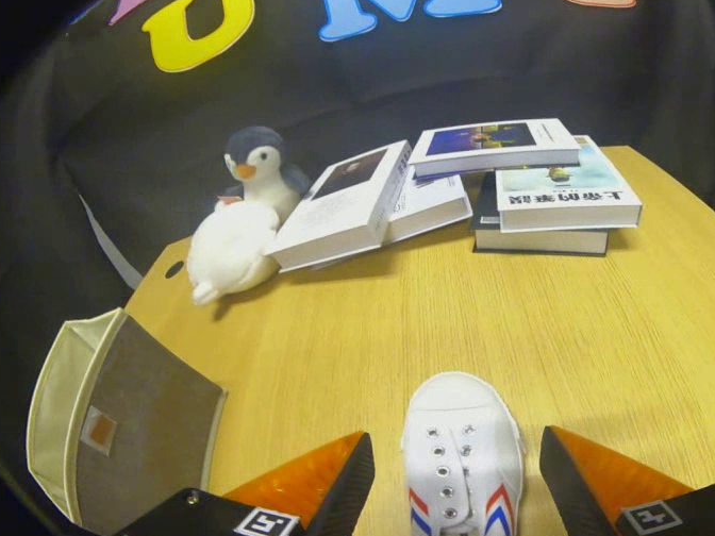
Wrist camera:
Estimate the distance between the camera and the spot at pixel (331, 492). No need to be exact.

~92 millimetres.

What depth would a depth sensor at the camera report for the spot at pixel (561, 109)? No need to be exact.

~577 millimetres.

The spot at pixel (542, 154) or the spot at pixel (334, 140): which one is nearer the camera?

The spot at pixel (542, 154).

How far back from the spot at pixel (546, 522) is the spot at pixel (612, 312) along the optical axis? No need to be exact.

~103 millimetres.

How far are the spot at pixel (546, 522) and the spot at pixel (334, 140) from each other? No need to be exact.

~811 millimetres.

What is the distance between the camera and the spot at pixel (582, 286)? No need to be exact.

~298 millimetres.

